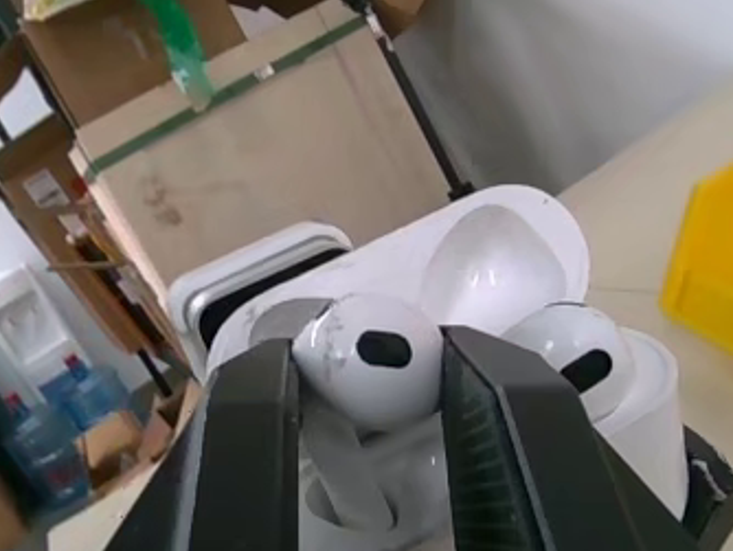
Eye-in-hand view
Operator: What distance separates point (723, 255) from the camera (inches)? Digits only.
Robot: 17.2
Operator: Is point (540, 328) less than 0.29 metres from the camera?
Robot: Yes.
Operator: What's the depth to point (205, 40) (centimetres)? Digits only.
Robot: 110.5
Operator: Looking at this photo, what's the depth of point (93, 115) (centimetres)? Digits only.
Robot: 105.4
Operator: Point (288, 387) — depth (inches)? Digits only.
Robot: 3.2
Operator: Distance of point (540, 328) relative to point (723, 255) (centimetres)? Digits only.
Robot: 35.5
